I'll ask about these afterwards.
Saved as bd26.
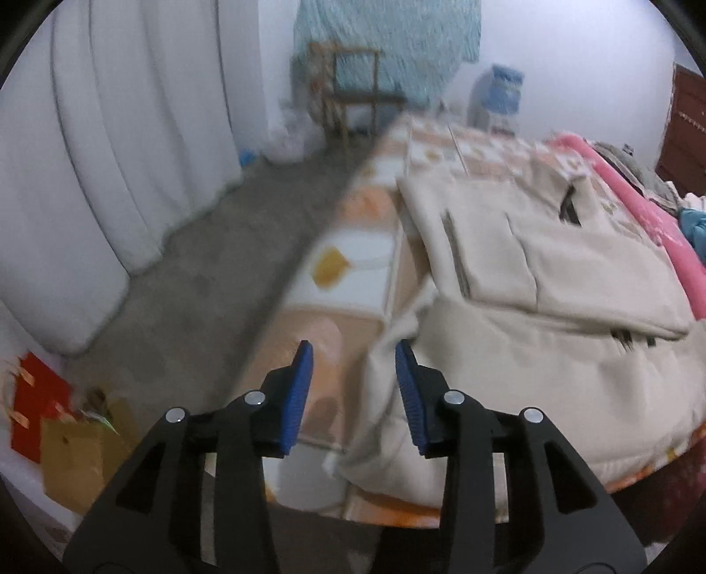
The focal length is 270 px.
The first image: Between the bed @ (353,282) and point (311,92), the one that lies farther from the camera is point (311,92).
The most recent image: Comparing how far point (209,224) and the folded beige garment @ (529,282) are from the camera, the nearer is the folded beige garment @ (529,282).
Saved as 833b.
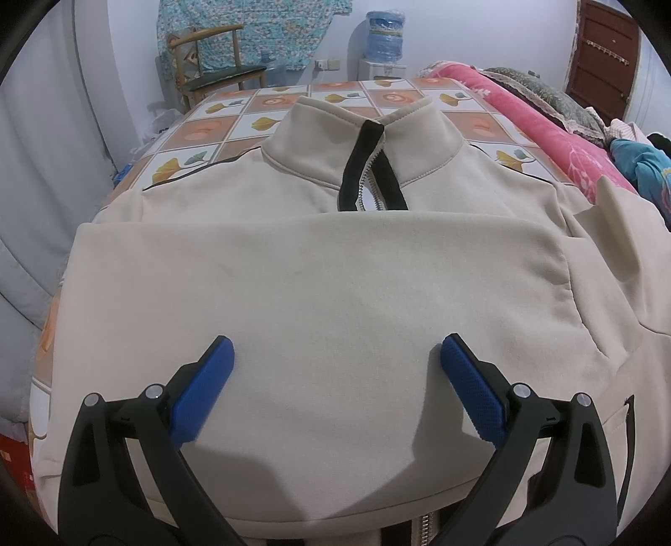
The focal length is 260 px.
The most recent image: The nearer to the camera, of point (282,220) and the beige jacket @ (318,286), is the beige jacket @ (318,286).
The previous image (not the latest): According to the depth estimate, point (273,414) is 7.2 cm from the camera.
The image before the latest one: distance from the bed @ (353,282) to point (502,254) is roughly 13.6 cm
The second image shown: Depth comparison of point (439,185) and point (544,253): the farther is point (439,185).
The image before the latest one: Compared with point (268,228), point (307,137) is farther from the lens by 38.0 cm.
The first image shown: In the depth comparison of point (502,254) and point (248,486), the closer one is point (248,486).
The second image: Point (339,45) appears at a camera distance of 130.1 cm.
